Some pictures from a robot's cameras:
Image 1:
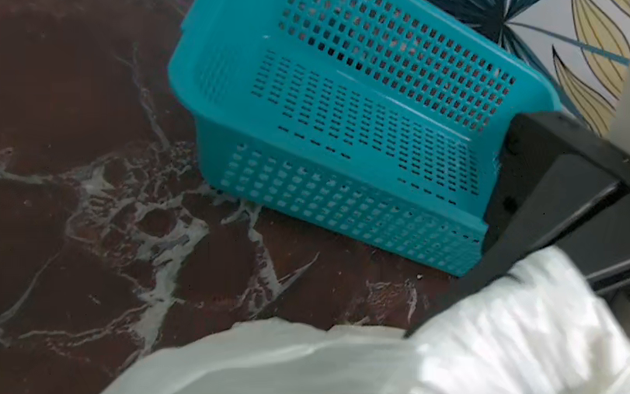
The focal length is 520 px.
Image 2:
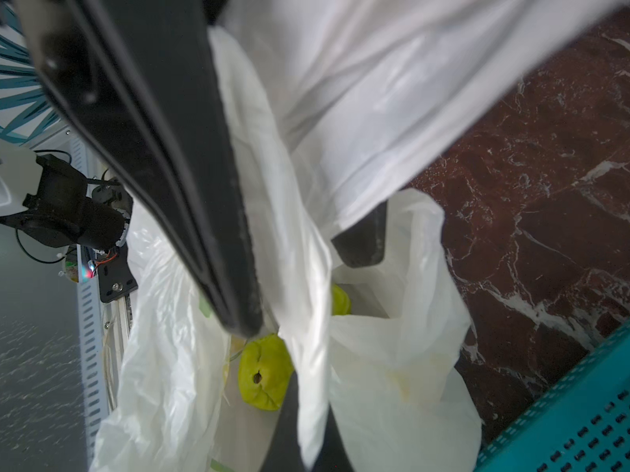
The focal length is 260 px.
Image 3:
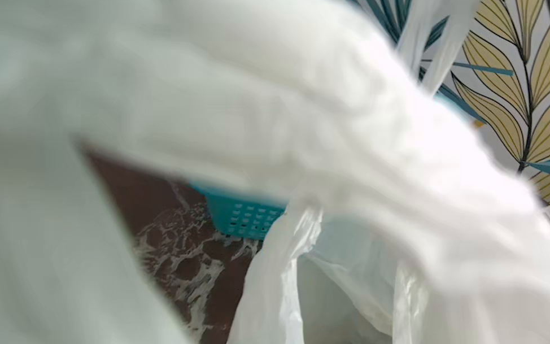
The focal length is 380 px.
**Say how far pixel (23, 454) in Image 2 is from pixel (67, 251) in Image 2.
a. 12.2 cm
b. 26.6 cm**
b

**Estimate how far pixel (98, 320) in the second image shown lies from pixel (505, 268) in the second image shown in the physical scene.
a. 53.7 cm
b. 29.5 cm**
a

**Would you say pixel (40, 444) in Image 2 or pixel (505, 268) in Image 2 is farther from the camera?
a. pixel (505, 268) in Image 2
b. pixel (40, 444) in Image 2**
b

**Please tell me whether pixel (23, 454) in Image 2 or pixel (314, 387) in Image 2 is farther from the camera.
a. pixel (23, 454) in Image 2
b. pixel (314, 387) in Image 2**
a

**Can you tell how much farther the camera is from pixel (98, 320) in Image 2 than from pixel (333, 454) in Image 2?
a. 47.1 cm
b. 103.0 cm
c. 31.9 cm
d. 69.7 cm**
c

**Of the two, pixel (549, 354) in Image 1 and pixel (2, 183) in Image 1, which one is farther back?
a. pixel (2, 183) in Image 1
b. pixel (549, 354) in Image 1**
a

